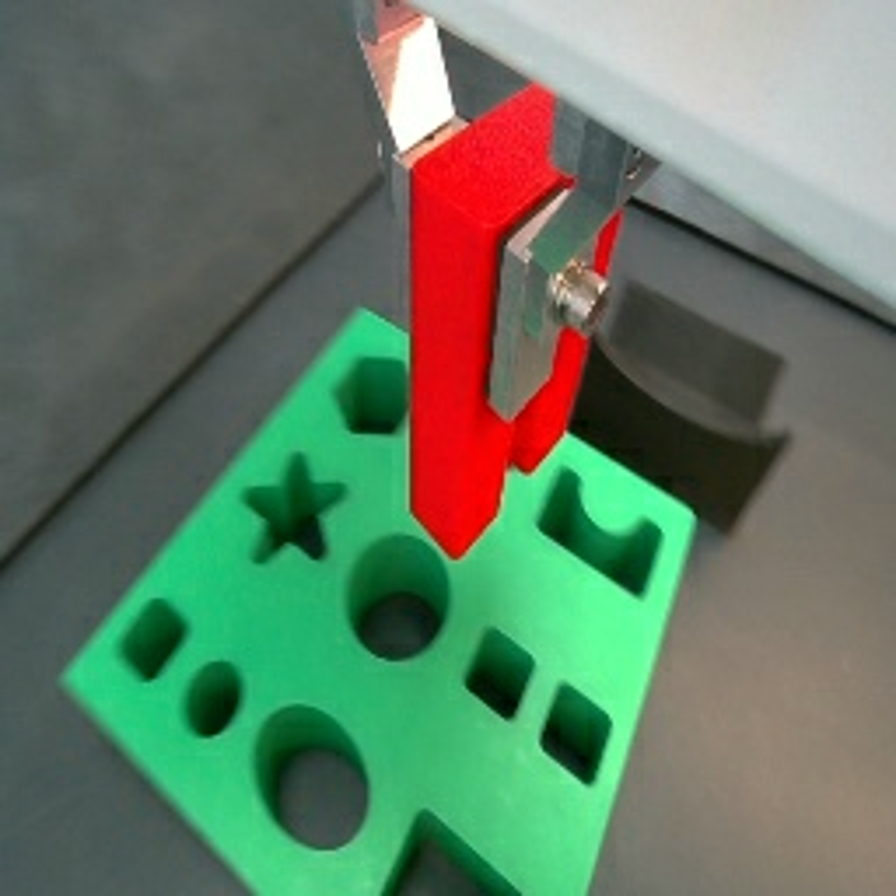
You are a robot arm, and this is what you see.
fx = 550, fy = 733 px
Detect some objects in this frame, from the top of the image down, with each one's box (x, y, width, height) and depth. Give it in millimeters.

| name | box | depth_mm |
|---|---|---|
| black curved plastic part | [570, 284, 218, 248] | 395 |
| green shape sorting board | [63, 312, 630, 584] | 294 |

